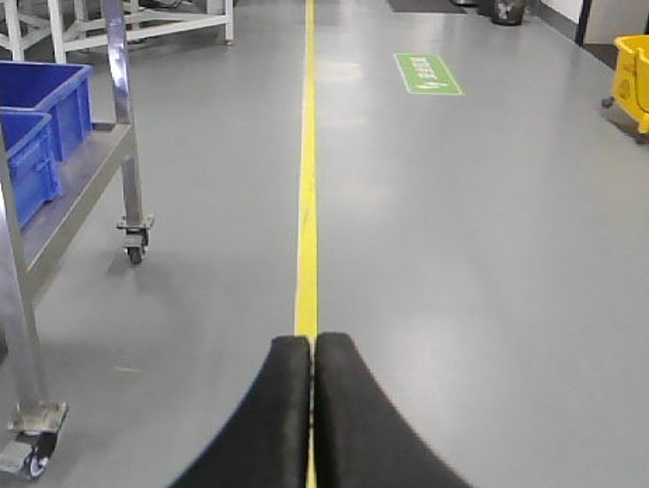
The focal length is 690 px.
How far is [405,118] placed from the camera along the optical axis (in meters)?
3.094

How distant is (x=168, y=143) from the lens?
271.9 centimetres

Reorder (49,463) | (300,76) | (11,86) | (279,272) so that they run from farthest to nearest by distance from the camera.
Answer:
1. (300,76)
2. (279,272)
3. (11,86)
4. (49,463)

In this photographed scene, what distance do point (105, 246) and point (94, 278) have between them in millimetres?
171

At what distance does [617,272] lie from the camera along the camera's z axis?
80.16 inches

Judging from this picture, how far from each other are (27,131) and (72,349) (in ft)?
1.707

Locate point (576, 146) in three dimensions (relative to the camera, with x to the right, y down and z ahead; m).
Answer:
(1.007, -0.391, 2.795)

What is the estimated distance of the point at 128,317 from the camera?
172.2cm

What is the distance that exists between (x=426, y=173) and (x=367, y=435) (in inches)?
100.19

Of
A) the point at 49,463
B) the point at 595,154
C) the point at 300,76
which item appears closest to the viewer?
the point at 49,463

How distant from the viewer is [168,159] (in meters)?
2.586

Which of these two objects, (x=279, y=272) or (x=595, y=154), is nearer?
(x=279, y=272)

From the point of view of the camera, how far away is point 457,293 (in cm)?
189.2

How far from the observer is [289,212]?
2257 mm

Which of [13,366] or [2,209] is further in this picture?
[13,366]

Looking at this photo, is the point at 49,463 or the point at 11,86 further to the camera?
the point at 11,86

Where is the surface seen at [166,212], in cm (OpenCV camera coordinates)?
(-50.7, -10.1, 221.4)

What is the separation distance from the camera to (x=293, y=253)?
2.040 metres

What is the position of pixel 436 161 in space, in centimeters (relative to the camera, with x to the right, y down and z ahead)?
(43.4, -31.8, 268.4)

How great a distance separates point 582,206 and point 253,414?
2478 millimetres

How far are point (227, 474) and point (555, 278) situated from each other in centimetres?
202.4

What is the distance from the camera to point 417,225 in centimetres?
222.2

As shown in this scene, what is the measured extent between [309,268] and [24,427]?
900 millimetres
